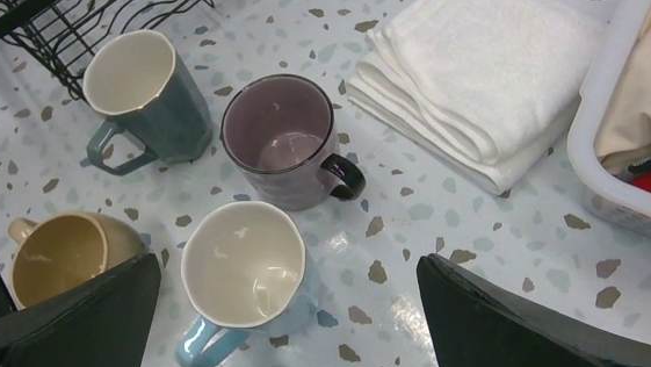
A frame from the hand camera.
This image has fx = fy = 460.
If you stood in front of the camera looking at it, would the dish rack at (27, 5) be on your left?
no
If some code reports x(the light blue cup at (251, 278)) > x(the grey-teal mug at (137, 81)) for this photo, which way across the image, right or left, does its x-axis run?
right
A person stands in front of the camera, facing it. Which of their hands, right or left, is nearer to the tan mug at (65, 250)?
right
Would shifting the grey-teal mug at (137, 81) to the right, in the camera's view, reduce its clearance from the light blue cup?
yes
